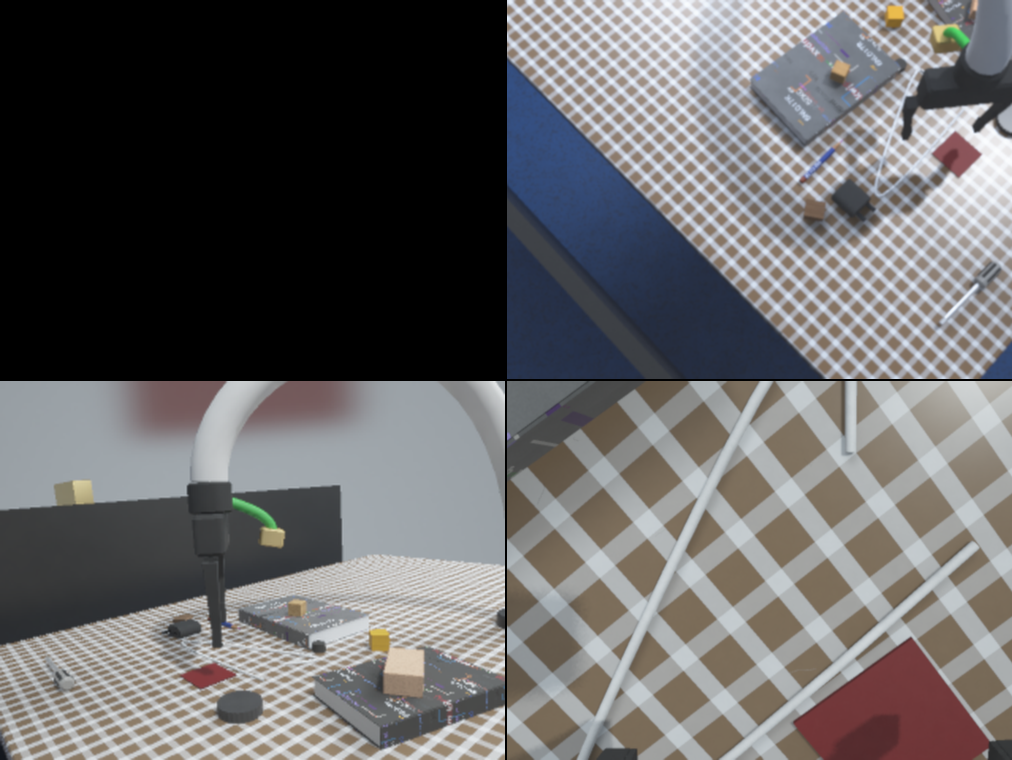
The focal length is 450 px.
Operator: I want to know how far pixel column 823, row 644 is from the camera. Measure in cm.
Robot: 17.4
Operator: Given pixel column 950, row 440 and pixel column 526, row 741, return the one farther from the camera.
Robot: pixel column 526, row 741
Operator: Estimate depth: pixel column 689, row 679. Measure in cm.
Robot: 17.8
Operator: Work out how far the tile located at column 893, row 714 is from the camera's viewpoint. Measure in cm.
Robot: 17.6
